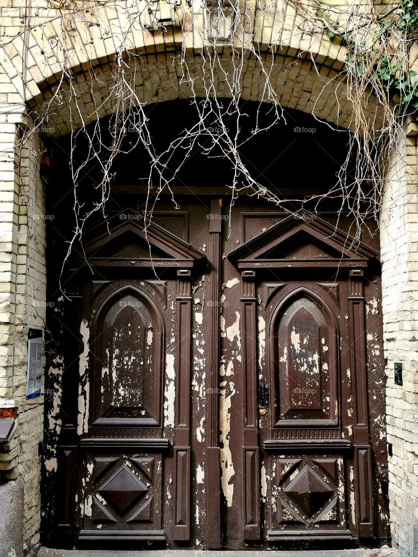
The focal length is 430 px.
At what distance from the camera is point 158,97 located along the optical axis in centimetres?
380

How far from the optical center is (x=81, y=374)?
3.81 metres

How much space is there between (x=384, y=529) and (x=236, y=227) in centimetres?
293

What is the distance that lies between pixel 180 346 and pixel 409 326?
1.91 meters

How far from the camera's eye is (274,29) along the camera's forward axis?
131 inches

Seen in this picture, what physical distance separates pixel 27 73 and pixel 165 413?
2.98m

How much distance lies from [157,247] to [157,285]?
35 centimetres

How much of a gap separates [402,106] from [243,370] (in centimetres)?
257

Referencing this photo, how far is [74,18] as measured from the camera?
330 centimetres

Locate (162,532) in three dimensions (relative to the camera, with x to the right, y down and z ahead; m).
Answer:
(-0.40, 2.16, 3.62)

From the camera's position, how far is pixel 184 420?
12.3 feet

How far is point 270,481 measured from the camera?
12.2 feet

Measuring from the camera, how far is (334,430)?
3781 mm

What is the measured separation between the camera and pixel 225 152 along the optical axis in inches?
159

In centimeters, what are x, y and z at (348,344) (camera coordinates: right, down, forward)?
(127, 60, 389)

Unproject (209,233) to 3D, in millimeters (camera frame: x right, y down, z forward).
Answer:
(4, -426, 3996)

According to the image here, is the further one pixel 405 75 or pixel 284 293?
pixel 284 293

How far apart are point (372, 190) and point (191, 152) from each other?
1720 millimetres

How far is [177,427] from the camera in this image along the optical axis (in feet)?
12.3

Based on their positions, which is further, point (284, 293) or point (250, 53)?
point (284, 293)
